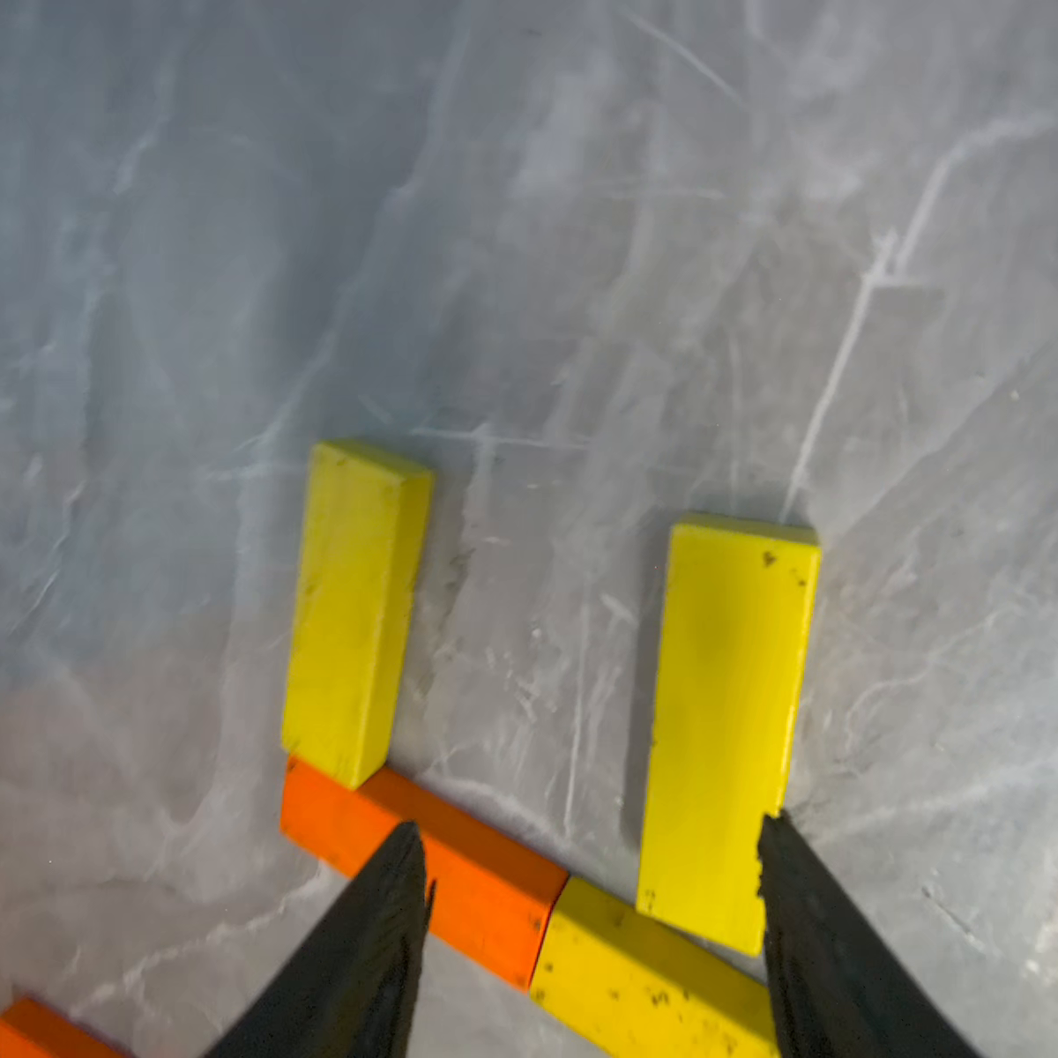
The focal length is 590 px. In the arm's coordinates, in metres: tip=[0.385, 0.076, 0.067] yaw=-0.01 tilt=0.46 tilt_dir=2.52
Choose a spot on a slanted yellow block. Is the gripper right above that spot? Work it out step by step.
Slanted yellow block: pixel (727, 724)
Spot straight below the gripper: (666, 724)
Gap right in the picture ≈ 0.014 m
Gap up in the picture ≈ 0.003 m
Picture right, in the arm's axes = (cos(yaw), sin(yaw)) = (cos(-0.01), sin(-0.01)) = (1.000, -0.010)
Picture up, in the arm's axes = (-sin(yaw), cos(yaw)) = (0.010, 1.000)
Move = gap right × picture right + gap up × picture up = 0.014 × (1.000, -0.010) + 0.003 × (0.010, 1.000) = (0.014, 0.003) m
Goal = tip + move = (0.385, 0.076) + (0.014, 0.003) = (0.399, 0.079) m
Length of the move = √(0.014² + 0.003²) = 0.014 m
Lined up (within 0.02 m)? 0.014 < 0.02, so yes
